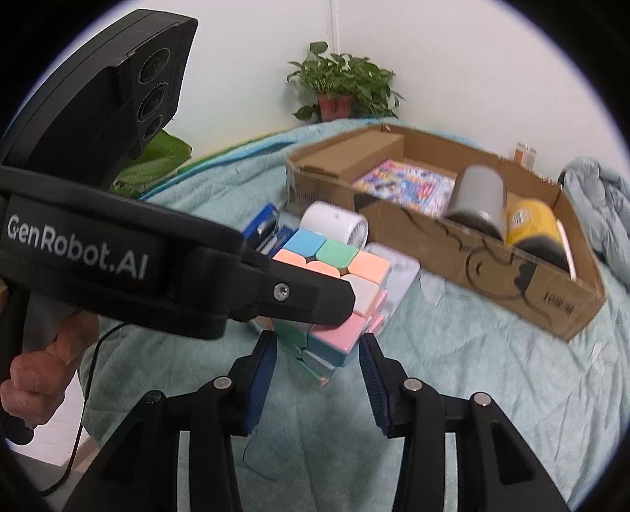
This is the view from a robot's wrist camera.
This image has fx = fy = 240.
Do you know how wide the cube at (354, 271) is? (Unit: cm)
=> 2.0
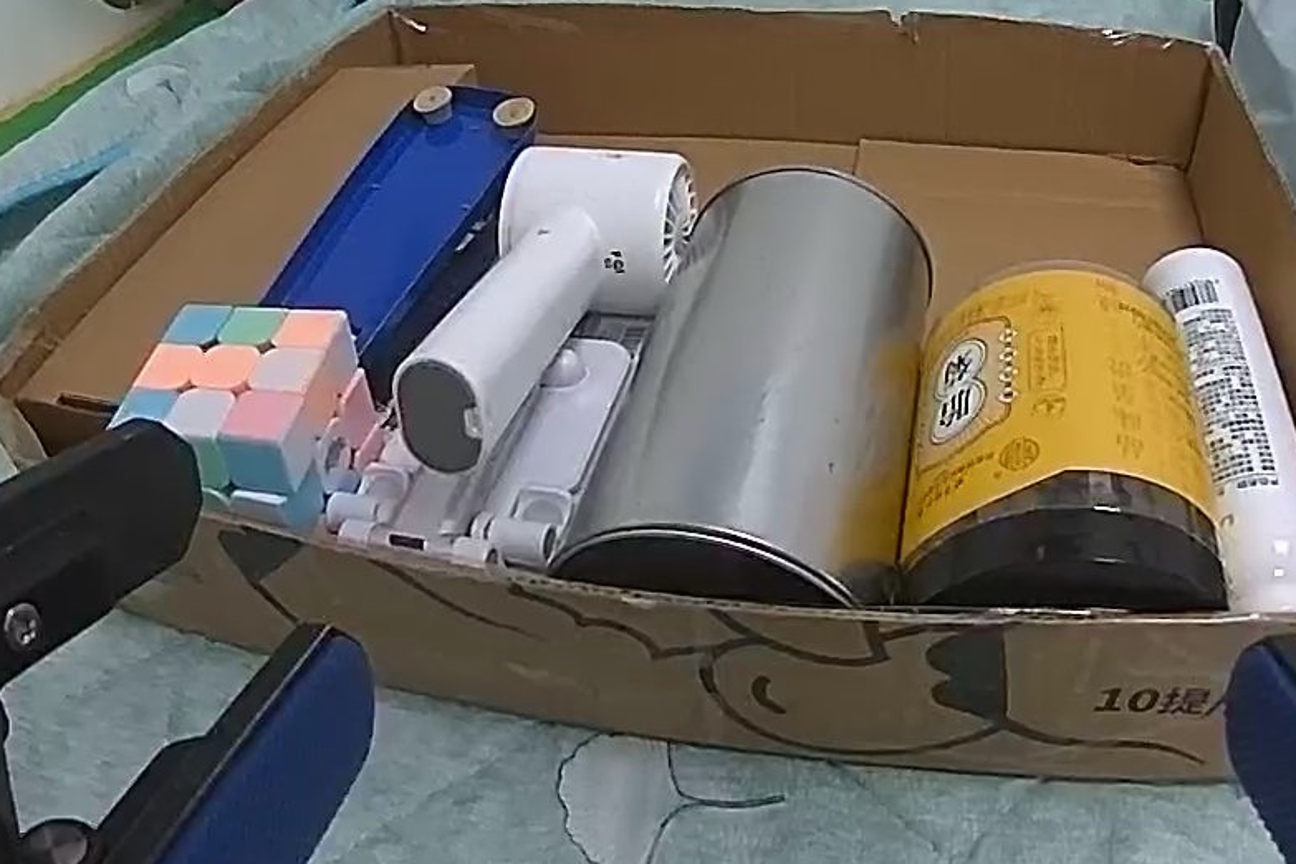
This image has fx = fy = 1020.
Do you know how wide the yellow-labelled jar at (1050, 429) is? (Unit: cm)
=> 7.8
